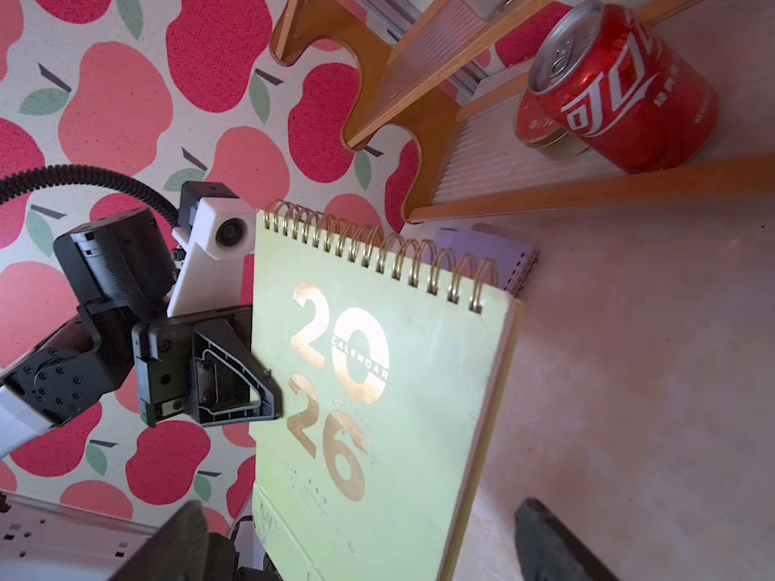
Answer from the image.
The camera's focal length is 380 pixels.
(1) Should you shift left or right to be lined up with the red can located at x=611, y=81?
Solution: right
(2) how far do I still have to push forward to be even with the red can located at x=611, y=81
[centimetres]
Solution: 20.1 cm
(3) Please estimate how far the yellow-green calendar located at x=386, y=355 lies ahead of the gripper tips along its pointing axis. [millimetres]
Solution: 55 mm
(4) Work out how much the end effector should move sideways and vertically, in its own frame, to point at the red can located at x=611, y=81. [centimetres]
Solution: 15.1 cm to the right; 9.7 cm up
